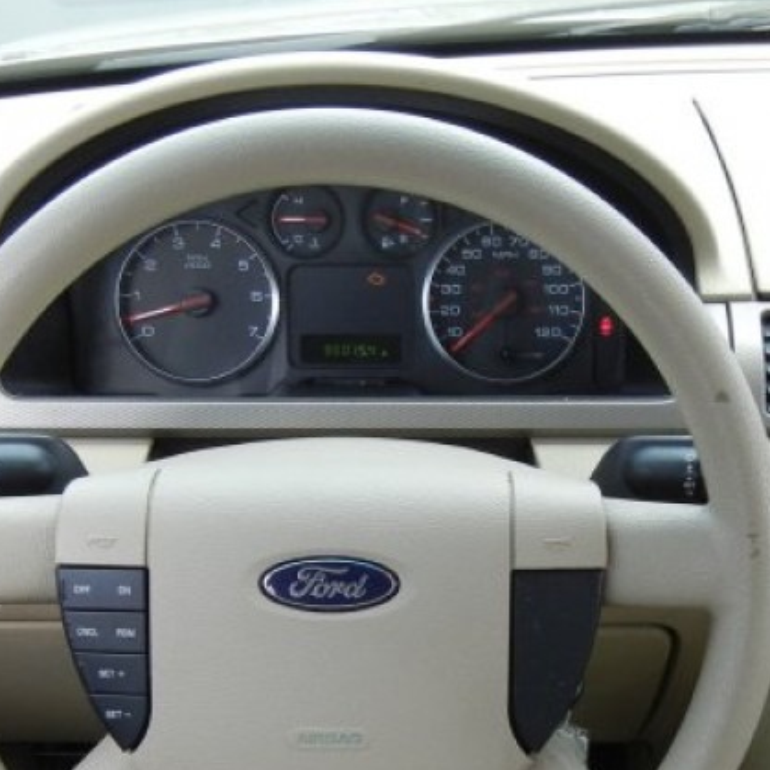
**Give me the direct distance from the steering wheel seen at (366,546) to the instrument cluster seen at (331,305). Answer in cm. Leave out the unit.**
29.0

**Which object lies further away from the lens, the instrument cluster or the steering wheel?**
instrument cluster

